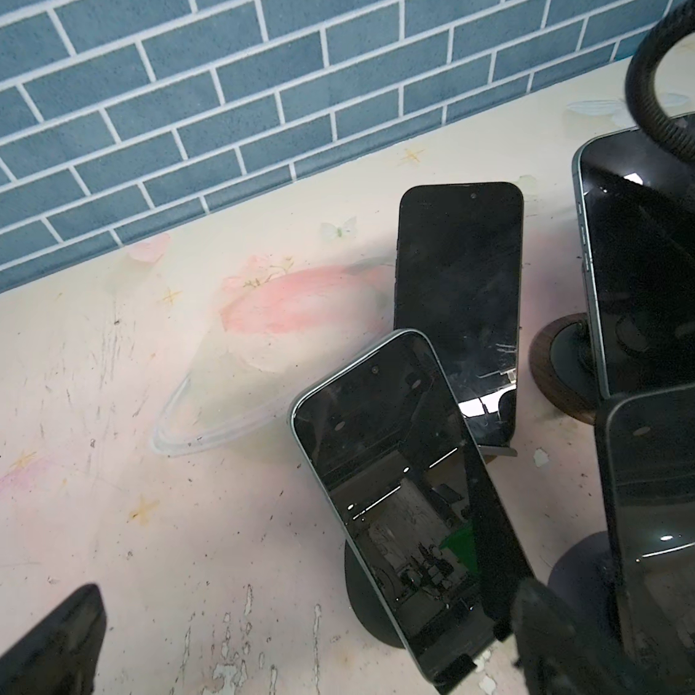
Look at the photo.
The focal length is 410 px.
width of the phone at pixel 380,432 in scene (centimeters) = 7.1
3D dist the phone at pixel 380,432 to the dark round stand at pixel 561,347 (centimeters) = 21.2
farther item, the phone at pixel 380,432 vs the dark round stand at pixel 561,347 = dark round stand
the phone at pixel 380,432 length (centimeters) = 14.6
